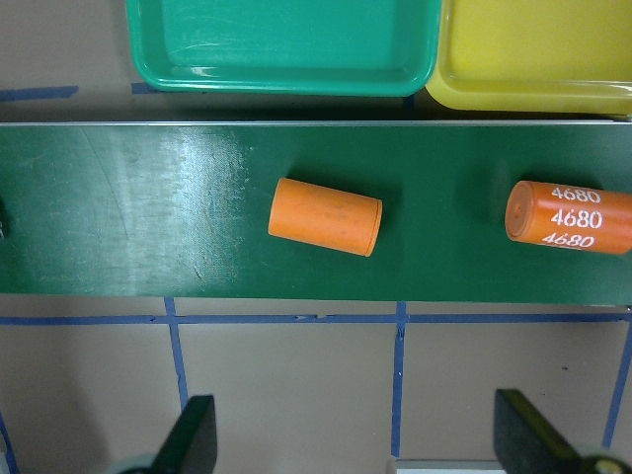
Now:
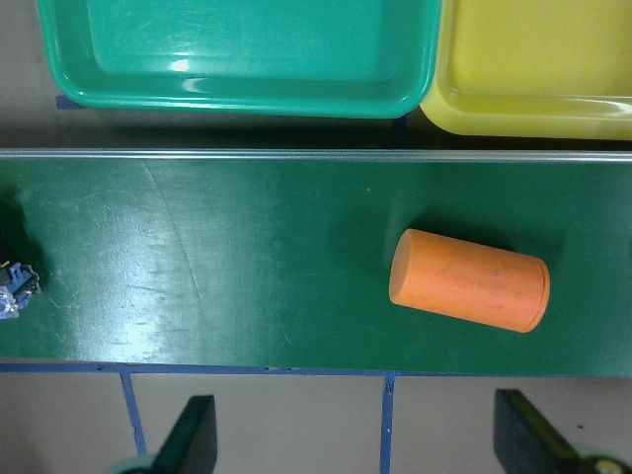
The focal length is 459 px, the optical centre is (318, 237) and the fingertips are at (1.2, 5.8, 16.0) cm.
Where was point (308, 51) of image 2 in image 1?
[337, 46]
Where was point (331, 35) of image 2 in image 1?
[355, 33]
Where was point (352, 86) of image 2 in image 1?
[370, 72]
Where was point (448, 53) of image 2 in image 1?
[447, 47]
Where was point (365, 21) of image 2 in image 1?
[382, 22]
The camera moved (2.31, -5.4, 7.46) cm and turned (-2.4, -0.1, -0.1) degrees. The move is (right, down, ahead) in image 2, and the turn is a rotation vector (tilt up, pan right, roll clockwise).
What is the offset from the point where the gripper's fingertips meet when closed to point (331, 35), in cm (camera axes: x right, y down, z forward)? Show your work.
Match in image 1: (355, 33)
Lens distortion: small
Without the rotation = (355, 33) rotated by (2.4, 0.1, 0.1) degrees = (357, 10)
Disparity in x = 357 - 331 = 26 px
Pixels from centre = 357 - 318 = 39 px
Depth = (focal length * move right - pixels from centre * move ahead) / disparity = (459 * 2.31 - 39 * 7.46) / 26 = (1060.29 - 290.94) / 26 = 769.35 / 26 = 29.6 cm
Right of the camera = (x - centre x) * depth / focal length = (331 - 318) * 29.6 / 459 = 0.8 cm
Down from the camera = (y - centre y) * depth / focal length = (35 - 237) * 29.6 / 459 = -13.0 cm
From the fingertips = (right, down, depth) - fingertips = (0.8, -13.0, 29.6) - (1.2, 5.8, 16.0) = (-0.4, -18.8, 13.6) cm
Would the fingertips close on that exact spot? no
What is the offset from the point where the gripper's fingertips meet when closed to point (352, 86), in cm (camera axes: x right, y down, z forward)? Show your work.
Match in image 1: (370, 72)
Lens distortion: small
Without the rotation = (370, 72) rotated by (2.4, 0.1, 0.1) degrees = (372, 50)
Disparity in y = 50 - 86 = -36 px
Pixels from centre = 50 - 237 = -187 px
Depth = (focal length * move down - pixels from centre * move ahead) / disparity = (459 * (-5.4) - (-187) * 7.46) / (-36) = (-2478.6 - (-1395.02)) / (-36) = -1083.58 / (-36) = 30.1 cm
Right of the camera = (x - centre x) * depth / focal length = (352 - 318) * 30.1 / 459 = 2.2 cm
Down from the camera = (y - centre y) * depth / focal length = (86 - 237) * 30.1 / 459 = -9.9 cm
From the fingertips = (right, down, depth) - fingertips = (2.2, -9.9, 30.1) - (1.2, 5.8, 16.0) = (1.0, -15.7, 14.1) cm
Would the fingertips close on that exact spot? no
